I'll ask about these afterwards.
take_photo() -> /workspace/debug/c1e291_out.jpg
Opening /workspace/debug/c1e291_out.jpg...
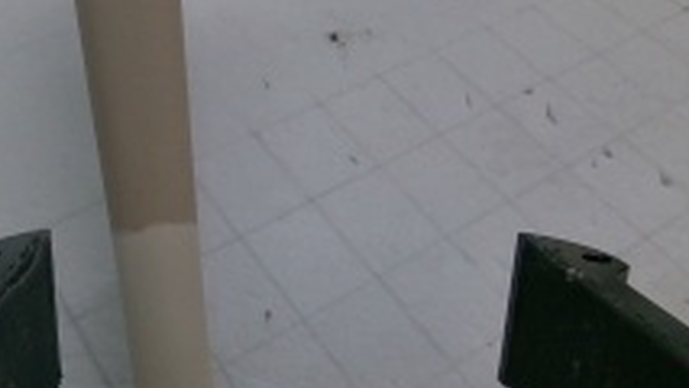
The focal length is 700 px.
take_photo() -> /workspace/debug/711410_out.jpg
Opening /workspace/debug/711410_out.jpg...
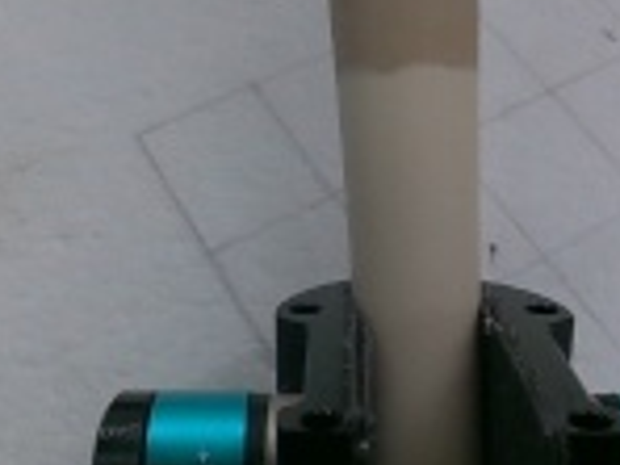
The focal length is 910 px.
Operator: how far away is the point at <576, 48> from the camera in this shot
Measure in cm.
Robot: 14.9
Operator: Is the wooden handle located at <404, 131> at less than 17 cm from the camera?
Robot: yes
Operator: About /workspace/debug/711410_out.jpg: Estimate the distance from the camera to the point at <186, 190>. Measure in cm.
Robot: 13.2
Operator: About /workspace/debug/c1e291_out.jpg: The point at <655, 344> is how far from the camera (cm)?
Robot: 7.9
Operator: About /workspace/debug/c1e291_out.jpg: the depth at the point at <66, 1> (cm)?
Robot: 19.1
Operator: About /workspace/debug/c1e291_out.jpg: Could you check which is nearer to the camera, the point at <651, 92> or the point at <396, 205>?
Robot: point at <396, 205>
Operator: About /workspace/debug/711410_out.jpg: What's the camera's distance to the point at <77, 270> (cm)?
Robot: 12.4
